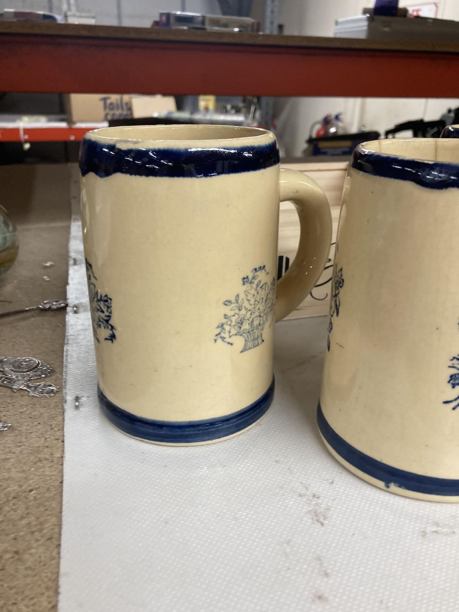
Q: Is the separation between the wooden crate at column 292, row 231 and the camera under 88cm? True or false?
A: True
